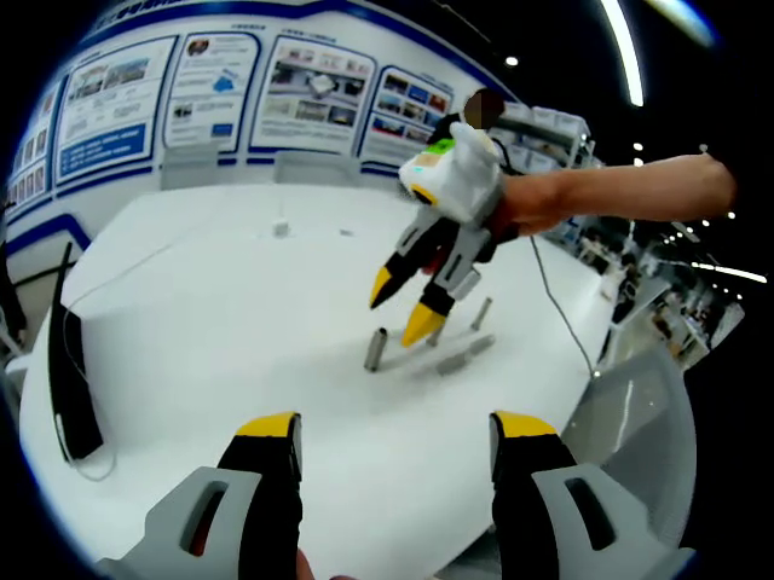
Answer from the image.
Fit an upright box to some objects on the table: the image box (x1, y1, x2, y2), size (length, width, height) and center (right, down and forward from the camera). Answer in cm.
gray metal cylinder: [364, 327, 388, 372], [1.4, 1.3, 5.7], [-1.3, 6.6, 26.7] cm

